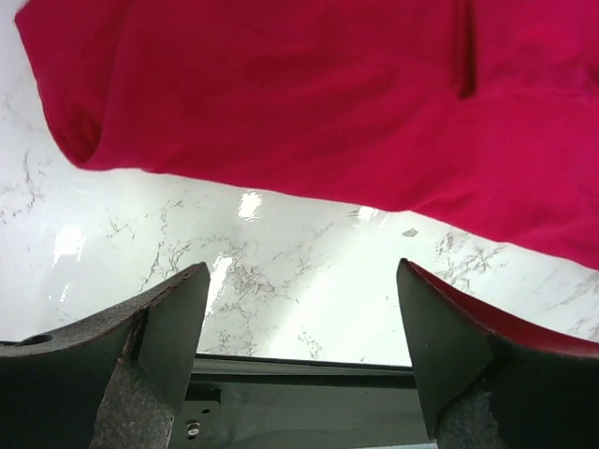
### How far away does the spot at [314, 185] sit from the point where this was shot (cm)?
19.6cm

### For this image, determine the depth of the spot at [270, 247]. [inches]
8.7in

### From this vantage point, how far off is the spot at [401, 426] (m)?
0.423m

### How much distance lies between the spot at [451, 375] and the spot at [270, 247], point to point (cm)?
14.3cm

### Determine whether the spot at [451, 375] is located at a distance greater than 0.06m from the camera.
Yes

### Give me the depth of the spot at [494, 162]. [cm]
21.7cm

